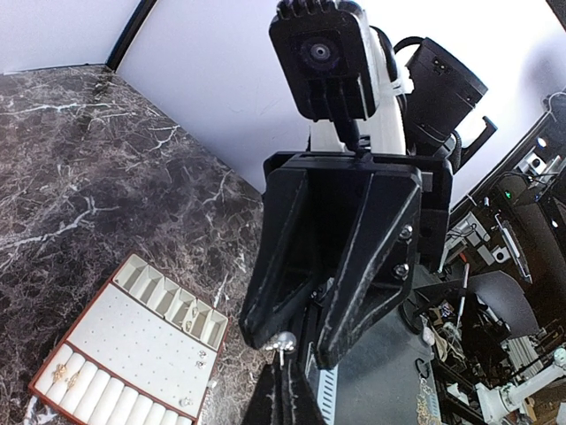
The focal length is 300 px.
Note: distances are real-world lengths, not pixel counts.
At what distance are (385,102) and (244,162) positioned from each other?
68.0 cm

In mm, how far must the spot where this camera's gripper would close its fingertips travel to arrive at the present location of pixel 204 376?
247

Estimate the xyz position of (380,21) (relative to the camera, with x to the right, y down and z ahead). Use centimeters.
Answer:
(24.5, -44.7, 58.2)

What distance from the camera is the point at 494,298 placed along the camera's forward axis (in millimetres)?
2956

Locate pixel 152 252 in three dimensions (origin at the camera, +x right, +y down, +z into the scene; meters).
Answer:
(-0.171, 0.054, 0.396)

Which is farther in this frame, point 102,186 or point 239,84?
point 239,84

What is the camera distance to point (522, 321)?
2938 mm

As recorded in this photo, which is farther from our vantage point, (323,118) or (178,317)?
(178,317)

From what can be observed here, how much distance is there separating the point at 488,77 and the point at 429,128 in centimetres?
64.1

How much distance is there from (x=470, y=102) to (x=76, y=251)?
1.356ft

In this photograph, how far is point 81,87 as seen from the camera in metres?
0.533

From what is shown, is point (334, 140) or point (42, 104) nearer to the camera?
point (334, 140)

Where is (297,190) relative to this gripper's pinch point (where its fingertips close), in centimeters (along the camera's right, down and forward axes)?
(0.7, -6.4, 3.9)

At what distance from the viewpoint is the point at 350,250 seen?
106 mm

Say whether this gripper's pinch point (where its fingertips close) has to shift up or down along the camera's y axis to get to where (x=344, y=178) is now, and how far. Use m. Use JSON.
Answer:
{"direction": "up", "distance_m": 0.070}

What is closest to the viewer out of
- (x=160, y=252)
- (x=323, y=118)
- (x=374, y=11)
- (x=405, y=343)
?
(x=323, y=118)

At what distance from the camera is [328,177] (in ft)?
0.454

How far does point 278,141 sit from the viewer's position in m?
0.759

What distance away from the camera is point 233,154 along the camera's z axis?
2.603 ft

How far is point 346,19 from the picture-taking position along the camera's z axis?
0.089 meters

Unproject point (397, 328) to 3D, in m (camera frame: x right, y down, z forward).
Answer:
(0.321, 0.301, 0.719)

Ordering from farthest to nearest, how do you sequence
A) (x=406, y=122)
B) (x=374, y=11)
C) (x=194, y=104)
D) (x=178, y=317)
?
(x=194, y=104)
(x=374, y=11)
(x=178, y=317)
(x=406, y=122)

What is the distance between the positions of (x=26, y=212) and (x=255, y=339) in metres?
0.356

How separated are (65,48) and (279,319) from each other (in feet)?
2.561

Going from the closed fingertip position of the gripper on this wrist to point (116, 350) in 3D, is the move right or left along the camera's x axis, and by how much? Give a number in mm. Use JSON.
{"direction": "left", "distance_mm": 158}

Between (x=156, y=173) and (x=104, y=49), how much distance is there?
0.482 meters

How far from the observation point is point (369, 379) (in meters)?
0.496
